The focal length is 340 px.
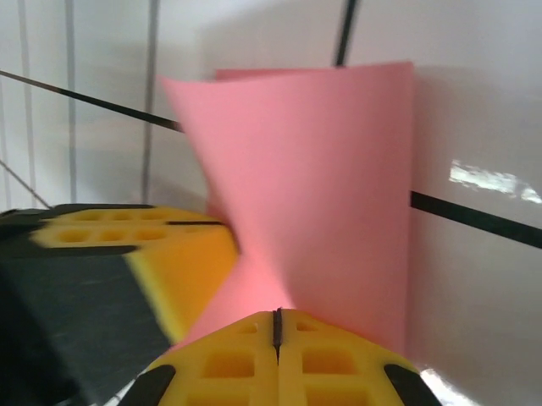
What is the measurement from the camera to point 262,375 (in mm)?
61

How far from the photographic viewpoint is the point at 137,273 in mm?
99

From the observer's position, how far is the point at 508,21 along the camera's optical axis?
6.7 cm

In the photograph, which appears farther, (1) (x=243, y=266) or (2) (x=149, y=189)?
(2) (x=149, y=189)

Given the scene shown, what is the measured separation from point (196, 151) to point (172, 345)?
0.07m

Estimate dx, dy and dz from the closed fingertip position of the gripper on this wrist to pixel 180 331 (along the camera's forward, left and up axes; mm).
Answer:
(15, 31, -6)

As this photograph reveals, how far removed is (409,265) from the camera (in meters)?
0.09

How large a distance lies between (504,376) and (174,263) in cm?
9.2

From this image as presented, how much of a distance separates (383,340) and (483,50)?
72 millimetres

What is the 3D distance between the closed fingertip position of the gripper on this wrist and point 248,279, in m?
0.04

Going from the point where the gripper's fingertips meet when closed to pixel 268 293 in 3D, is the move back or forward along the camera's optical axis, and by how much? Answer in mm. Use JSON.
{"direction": "forward", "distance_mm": 24}

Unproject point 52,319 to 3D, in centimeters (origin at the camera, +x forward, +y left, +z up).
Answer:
(9.7, 6.4, -3.3)

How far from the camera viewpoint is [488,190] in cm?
7.3

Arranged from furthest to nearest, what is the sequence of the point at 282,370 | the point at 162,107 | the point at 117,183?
the point at 117,183
the point at 162,107
the point at 282,370

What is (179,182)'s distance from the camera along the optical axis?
15.1 centimetres

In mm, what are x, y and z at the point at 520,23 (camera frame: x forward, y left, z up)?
(66, -50, 37)

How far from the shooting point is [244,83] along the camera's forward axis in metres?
0.11

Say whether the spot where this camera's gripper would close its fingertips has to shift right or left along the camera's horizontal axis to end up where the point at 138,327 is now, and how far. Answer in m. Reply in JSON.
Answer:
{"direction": "left", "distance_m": 0.044}

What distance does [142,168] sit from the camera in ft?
0.56

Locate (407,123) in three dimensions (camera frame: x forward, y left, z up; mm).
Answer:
(81, -33, 20)

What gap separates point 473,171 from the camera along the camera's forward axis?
2.95 inches

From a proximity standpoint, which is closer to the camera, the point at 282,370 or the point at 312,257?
the point at 282,370

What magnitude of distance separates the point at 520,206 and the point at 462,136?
0.02 m

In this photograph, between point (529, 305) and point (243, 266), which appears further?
point (243, 266)

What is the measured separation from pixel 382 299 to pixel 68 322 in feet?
0.30

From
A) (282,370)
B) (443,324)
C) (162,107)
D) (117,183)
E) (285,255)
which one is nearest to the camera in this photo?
(282,370)

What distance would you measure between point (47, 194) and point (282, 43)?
27.0 cm
